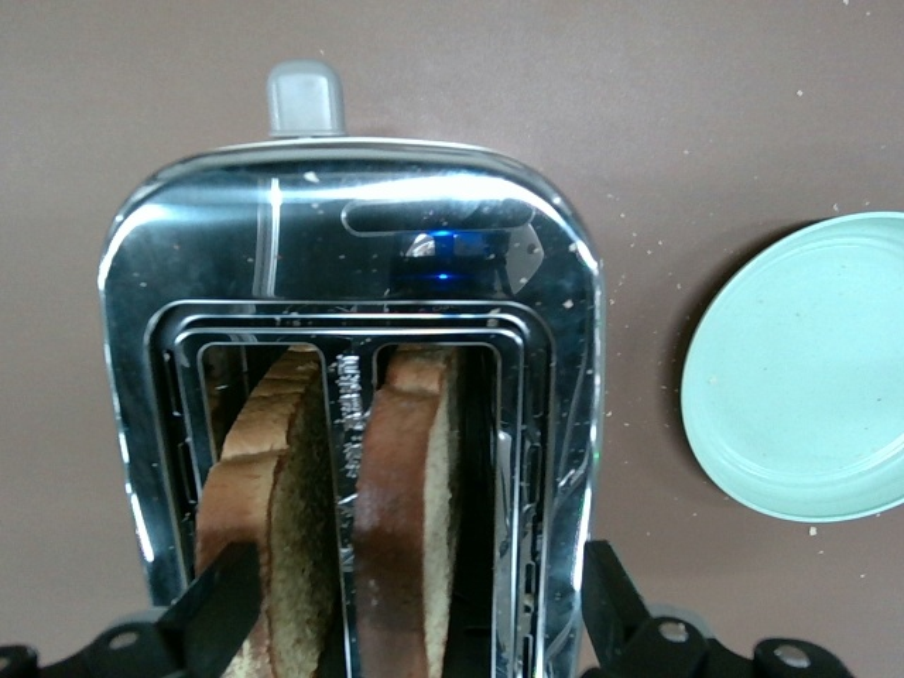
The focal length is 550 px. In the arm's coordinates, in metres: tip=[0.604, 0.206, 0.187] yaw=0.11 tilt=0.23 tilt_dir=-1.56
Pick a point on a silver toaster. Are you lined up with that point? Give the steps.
Silver toaster: pixel (353, 226)
Going straight down, the gripper lands at: (422, 551)
Error right in the picture ~ -0.016 m
Error up in the picture ~ 0.095 m
Picture right, in the arm's axes = (cos(yaw), sin(yaw)) = (cos(0.11), sin(0.11)) = (0.994, 0.110)
Picture up, in the arm's axes = (-sin(yaw), cos(yaw)) = (-0.110, 0.994)
Move = error right * picture right + error up * picture up = -0.016 * (0.994, 0.110) + 0.095 * (-0.110, 0.994) = (-0.026, 0.093) m
Goal = tip + move = (0.604, 0.206) + (-0.026, 0.093) = (0.578, 0.299) m
Distance to move = sqrt((-0.026)**2 + 0.093**2) = 0.097 m
Lined up (within 0.02 m)? 0.097 >= 0.02, so no
